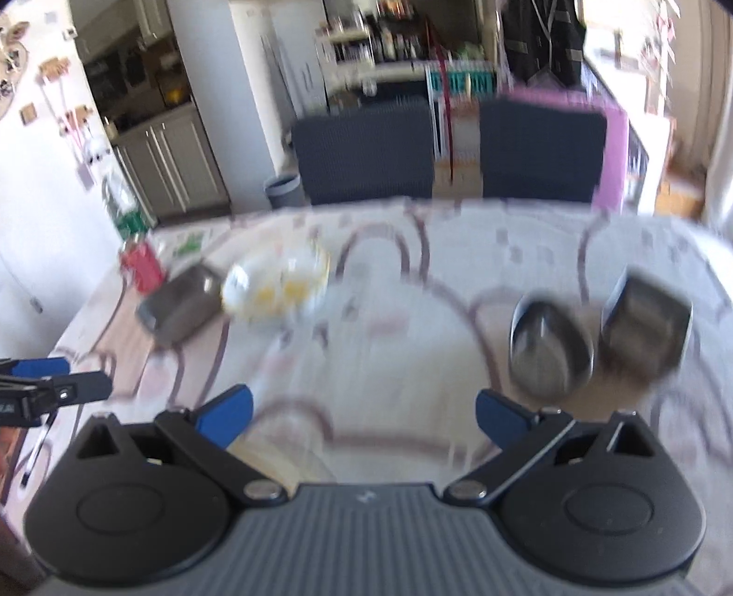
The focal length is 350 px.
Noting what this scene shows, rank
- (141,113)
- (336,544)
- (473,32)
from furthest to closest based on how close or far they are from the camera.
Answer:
(141,113)
(473,32)
(336,544)

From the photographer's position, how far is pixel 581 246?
46.1 centimetres

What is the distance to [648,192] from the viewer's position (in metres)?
1.717

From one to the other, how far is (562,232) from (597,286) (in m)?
0.130

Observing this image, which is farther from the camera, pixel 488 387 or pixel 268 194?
pixel 268 194

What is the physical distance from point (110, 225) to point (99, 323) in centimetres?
75.8

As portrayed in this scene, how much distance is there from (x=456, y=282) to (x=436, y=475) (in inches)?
10.03

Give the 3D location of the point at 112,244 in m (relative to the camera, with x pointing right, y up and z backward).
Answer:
(-0.956, 0.210, -1.035)

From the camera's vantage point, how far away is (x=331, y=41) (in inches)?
66.20

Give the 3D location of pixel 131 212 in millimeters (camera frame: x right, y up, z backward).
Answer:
(-455, 170, -544)

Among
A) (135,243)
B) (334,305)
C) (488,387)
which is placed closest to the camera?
(488,387)

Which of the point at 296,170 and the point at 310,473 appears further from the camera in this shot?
the point at 296,170

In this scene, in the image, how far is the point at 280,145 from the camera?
2.230 meters

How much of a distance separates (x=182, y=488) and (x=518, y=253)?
50.3cm

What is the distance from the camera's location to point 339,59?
1.726 meters

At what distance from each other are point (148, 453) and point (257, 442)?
0.274 m

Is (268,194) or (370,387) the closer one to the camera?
(370,387)

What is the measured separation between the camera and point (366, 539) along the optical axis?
4.4 centimetres

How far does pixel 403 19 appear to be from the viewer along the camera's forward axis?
5.036 feet

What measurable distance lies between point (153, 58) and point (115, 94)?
2.955 ft

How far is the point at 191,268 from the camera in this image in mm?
501

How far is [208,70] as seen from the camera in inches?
66.01

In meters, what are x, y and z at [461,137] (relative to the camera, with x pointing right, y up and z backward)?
(0.567, 0.963, -1.855)
